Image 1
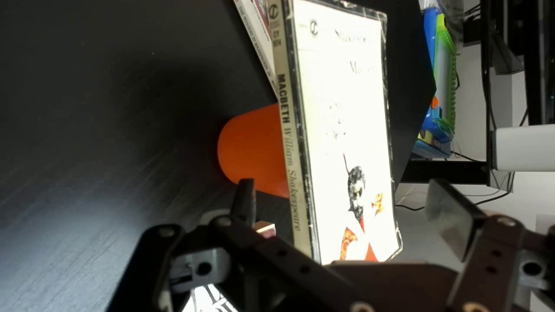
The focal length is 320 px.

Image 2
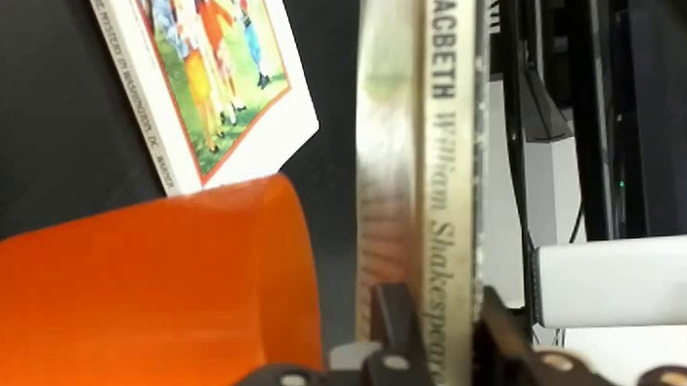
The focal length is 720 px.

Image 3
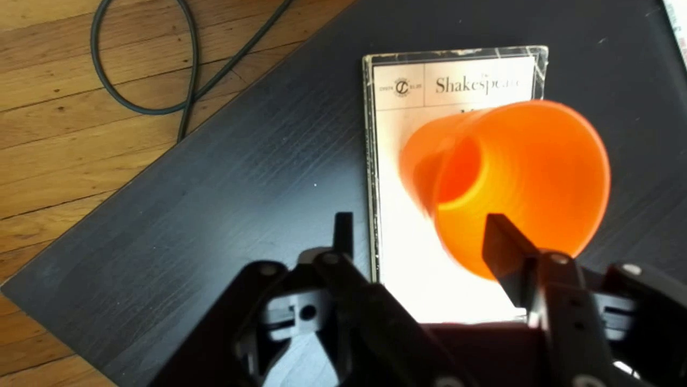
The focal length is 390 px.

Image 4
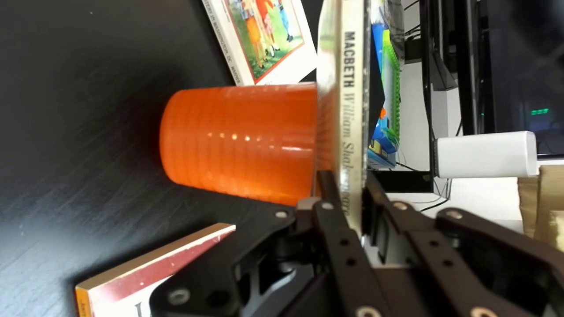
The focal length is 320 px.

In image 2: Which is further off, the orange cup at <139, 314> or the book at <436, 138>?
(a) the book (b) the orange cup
b
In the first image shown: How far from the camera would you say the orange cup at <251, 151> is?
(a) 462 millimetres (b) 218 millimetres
b
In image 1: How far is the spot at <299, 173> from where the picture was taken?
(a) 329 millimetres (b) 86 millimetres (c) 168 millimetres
c
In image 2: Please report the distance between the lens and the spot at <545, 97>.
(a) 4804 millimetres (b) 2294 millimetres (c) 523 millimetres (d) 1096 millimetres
d
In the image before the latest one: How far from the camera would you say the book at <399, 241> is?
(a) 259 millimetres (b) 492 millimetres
a
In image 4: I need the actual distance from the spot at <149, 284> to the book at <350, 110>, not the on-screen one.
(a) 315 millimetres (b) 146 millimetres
b
